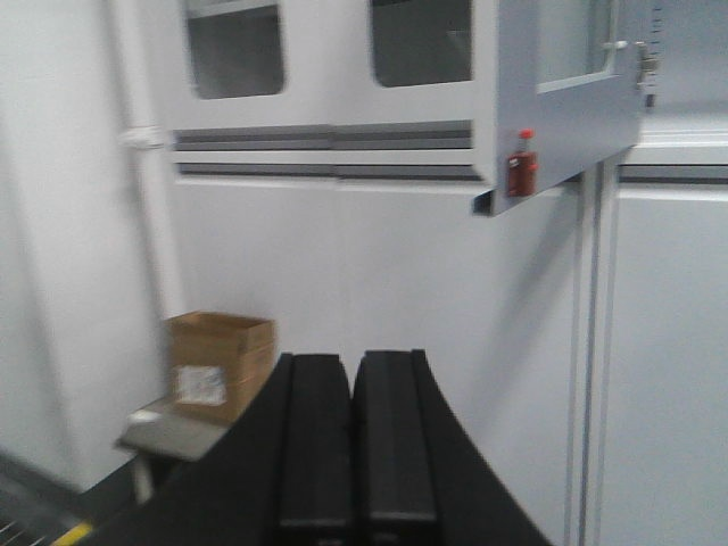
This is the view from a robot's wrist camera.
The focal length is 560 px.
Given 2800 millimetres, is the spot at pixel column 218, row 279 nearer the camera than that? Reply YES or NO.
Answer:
YES
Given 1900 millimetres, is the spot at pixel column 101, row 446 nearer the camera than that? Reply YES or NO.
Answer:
YES
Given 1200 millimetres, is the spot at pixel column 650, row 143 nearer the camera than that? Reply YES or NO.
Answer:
YES
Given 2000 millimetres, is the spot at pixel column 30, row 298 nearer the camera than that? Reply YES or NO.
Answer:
YES
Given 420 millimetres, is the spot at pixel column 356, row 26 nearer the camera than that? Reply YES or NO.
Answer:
NO
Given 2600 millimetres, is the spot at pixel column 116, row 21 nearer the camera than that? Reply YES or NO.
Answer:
YES
